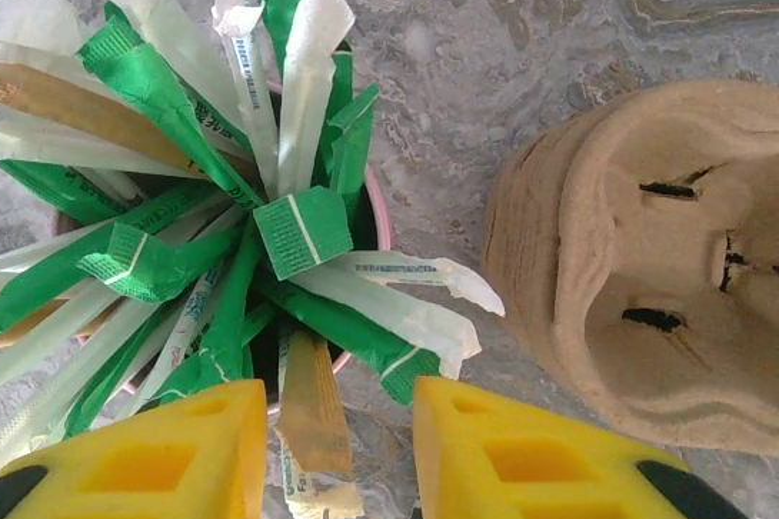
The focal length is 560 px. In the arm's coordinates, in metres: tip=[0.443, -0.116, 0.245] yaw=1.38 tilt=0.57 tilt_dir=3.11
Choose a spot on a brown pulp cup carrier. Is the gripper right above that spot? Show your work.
Brown pulp cup carrier: at (631, 253)
Going straight down, the gripper lands at: (348, 378)
Error right in the picture: about 0.094 m
Error up in the picture: about 0.027 m
Picture right, in the arm's axes = (cos(yaw), sin(yaw)) = (cos(1.38), sin(1.38)) = (0.190, 0.982)
Picture up, in the arm's axes = (-sin(yaw), cos(yaw)) = (-0.982, 0.190)
Move = error right * picture right + error up * picture up = 0.094 * (0.190, 0.982) + 0.027 * (-0.982, 0.190) = (-0.009, 0.097) m
Goal = tip + move = (0.443, -0.116) + (-0.009, 0.097) = (0.434, -0.019) m
Length of the move = sqrt((-0.009)^2 + 0.097^2) = 0.097 m
Lined up (within 0.02 m)? 0.097 >= 0.02, so no
